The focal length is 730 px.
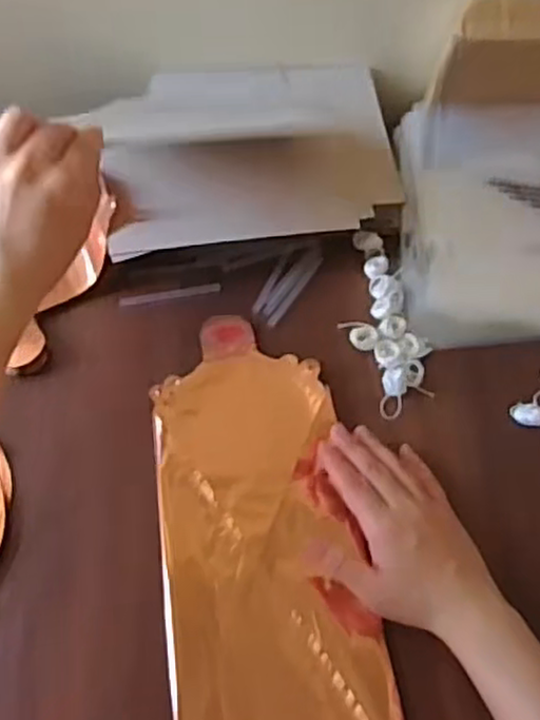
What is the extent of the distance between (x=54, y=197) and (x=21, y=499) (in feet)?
0.663

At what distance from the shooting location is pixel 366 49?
2.326 ft

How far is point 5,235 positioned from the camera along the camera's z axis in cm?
43.0

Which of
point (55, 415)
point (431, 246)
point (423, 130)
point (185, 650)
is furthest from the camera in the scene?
point (423, 130)

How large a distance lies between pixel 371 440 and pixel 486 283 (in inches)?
7.03

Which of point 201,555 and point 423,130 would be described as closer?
point 201,555

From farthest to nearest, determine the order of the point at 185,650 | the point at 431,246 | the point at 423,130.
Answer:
the point at 423,130 > the point at 431,246 > the point at 185,650

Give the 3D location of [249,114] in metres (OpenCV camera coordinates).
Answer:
(-0.017, -0.205, 0.666)

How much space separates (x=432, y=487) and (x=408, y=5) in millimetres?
430

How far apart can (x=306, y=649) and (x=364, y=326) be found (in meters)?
0.255

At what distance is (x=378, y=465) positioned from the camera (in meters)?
0.475

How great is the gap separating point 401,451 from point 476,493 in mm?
60

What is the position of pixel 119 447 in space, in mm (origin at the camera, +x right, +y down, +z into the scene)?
(-107, 64, 519)

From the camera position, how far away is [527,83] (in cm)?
65.4

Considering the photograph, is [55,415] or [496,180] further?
[496,180]

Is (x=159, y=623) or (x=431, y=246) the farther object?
(x=431, y=246)

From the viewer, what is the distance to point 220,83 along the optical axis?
69.1 centimetres

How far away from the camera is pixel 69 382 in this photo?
55.1 centimetres

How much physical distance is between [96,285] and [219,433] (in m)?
0.169

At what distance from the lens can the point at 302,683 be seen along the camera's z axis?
42.7 centimetres

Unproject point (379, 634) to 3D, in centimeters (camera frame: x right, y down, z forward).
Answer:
(7.0, 17.5, 44.4)

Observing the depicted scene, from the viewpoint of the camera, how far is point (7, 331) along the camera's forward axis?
432mm

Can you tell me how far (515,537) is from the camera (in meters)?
0.486
